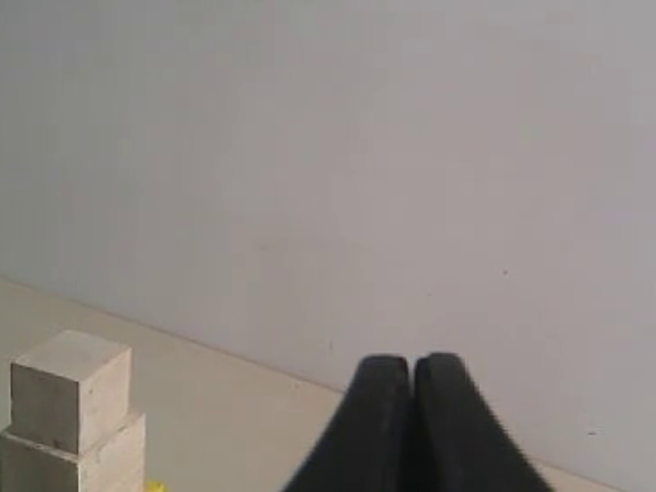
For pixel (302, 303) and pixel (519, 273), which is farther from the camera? pixel (302, 303)
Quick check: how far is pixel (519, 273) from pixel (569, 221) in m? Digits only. 0.064
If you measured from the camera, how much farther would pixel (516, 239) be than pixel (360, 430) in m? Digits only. 0.618
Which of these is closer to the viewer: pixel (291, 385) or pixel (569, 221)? pixel (569, 221)
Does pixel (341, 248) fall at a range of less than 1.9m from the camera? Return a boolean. True
